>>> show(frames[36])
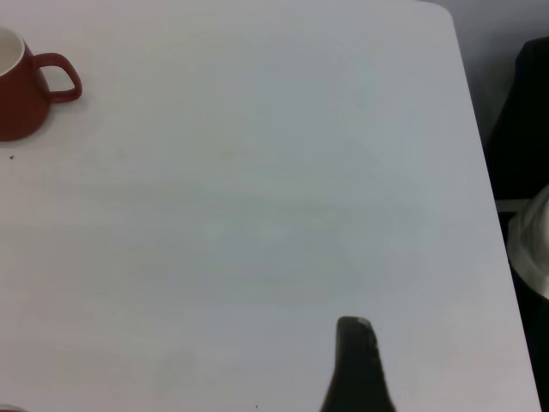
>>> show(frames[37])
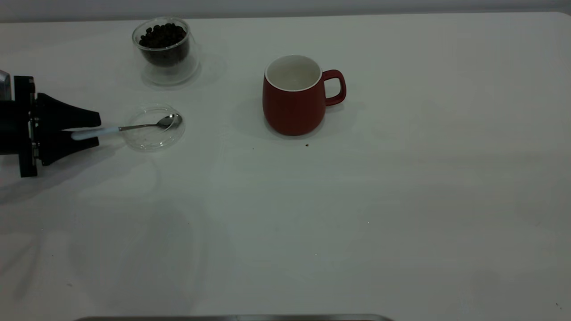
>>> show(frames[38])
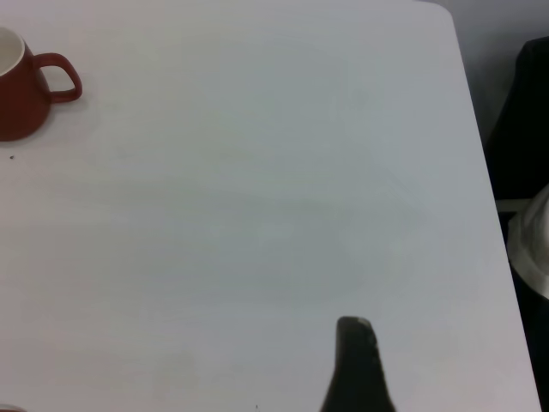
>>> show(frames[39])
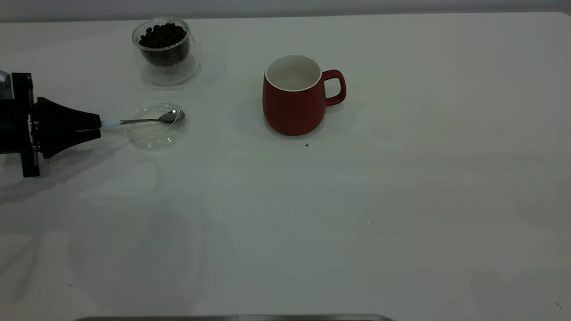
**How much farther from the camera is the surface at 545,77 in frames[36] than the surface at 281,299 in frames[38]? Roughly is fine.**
23 centimeters

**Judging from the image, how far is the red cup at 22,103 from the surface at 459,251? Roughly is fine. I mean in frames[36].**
about 45 centimeters

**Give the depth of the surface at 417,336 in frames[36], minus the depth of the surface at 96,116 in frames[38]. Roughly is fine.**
-10 centimeters

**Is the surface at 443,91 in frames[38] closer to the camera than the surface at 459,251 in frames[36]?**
no

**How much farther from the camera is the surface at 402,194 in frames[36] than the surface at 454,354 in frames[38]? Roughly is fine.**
8 centimeters

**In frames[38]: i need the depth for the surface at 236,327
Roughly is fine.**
about 47 centimeters

